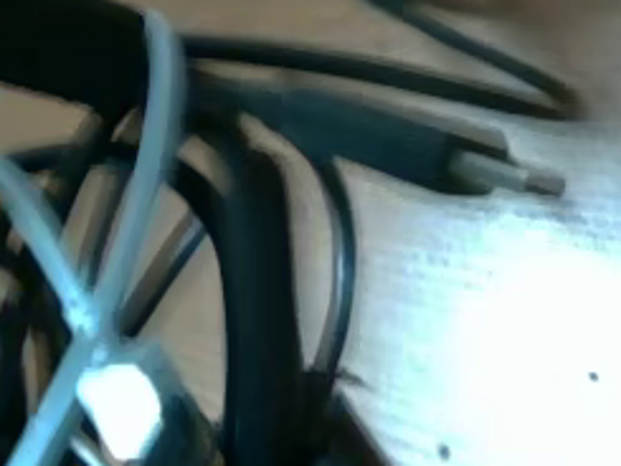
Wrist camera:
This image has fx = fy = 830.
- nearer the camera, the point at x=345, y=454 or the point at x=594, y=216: point at x=345, y=454
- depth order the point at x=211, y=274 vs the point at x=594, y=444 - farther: point at x=211, y=274
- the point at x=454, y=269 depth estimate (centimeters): 25.7
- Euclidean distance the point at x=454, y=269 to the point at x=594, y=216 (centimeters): 4.5
